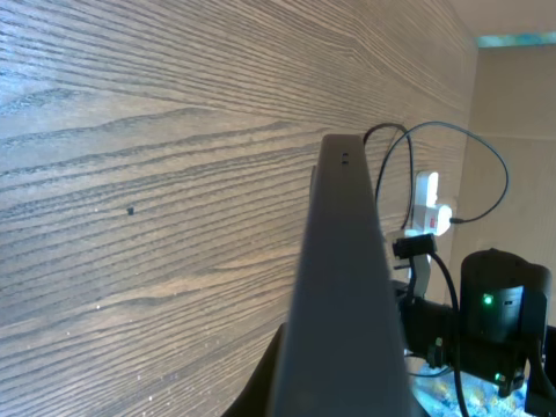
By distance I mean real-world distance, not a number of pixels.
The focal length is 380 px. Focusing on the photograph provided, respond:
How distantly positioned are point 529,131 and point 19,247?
983 mm

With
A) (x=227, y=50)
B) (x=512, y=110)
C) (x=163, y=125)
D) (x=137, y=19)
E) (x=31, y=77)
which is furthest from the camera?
(x=512, y=110)

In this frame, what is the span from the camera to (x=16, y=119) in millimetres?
188

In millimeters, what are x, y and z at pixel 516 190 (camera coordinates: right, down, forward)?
(577, -44, 859)

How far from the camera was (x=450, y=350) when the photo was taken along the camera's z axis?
13.34 inches

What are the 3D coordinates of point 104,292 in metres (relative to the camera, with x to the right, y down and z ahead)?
(-0.103, 0.051, 0.236)

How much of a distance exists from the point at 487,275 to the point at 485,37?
2.529ft

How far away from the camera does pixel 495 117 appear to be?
0.878 metres

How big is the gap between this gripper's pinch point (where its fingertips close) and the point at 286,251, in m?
0.281

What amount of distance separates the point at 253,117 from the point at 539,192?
822 millimetres

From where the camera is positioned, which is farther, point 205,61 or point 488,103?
point 488,103

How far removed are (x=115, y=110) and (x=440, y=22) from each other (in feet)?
2.046

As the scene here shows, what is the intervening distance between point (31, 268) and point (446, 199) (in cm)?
81.9

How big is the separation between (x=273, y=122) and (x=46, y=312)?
0.705 feet

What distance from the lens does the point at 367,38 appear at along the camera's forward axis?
440mm

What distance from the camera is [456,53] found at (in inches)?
29.26

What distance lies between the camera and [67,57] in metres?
0.200

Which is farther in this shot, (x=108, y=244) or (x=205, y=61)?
(x=205, y=61)

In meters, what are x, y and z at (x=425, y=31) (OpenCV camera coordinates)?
(0.238, -0.284, 0.583)

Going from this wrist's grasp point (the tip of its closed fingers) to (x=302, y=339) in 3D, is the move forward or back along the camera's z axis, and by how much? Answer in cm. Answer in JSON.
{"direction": "back", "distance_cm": 3.5}

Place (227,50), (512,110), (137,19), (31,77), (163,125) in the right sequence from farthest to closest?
(512,110)
(227,50)
(163,125)
(137,19)
(31,77)

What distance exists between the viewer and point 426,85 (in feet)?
2.056

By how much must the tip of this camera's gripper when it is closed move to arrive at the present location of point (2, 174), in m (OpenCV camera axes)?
(-0.136, -0.050, 0.093)

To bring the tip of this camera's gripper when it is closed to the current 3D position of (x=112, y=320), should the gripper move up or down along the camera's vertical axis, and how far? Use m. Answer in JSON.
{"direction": "down", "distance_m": 0.035}

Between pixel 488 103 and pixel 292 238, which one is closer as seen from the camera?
pixel 292 238

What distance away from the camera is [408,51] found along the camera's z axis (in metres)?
0.540

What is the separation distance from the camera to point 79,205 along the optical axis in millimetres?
217
